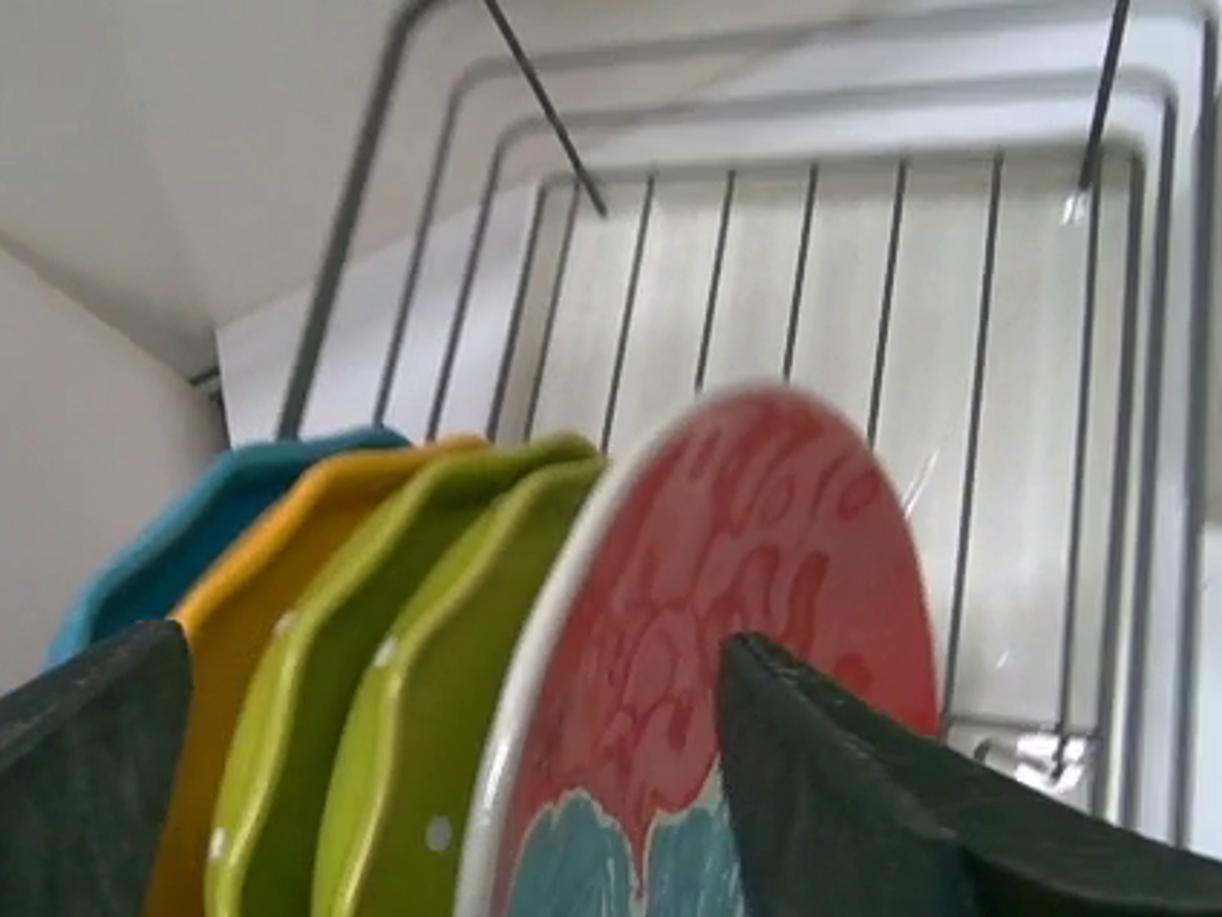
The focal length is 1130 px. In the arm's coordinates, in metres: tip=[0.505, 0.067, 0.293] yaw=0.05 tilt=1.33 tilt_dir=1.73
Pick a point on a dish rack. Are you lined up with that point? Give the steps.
Dish rack: pixel (1136, 229)
Where the gripper would land if it went straight down: (524, 701)
Offset right in the image ~ 0.136 m
Offset up in the image ~ 0.187 m
Image right, in the arm's axes = (cos(yaw), sin(yaw)) = (cos(0.05), sin(0.05)) = (0.999, 0.050)
Image up, in the arm's axes = (-sin(yaw), cos(yaw)) = (-0.050, 0.999)
Move = offset right * image right + offset up * image up = 0.136 * (0.999, 0.050) + 0.187 * (-0.050, 0.999) = (0.127, 0.194) m
Goal = tip + move = (0.505, 0.067) + (0.127, 0.194) = (0.632, 0.261) m
Length of the move = sqrt(0.127**2 + 0.194**2) = 0.232 m
Lined up (within 0.02 m)? 0.232 >= 0.02, so no
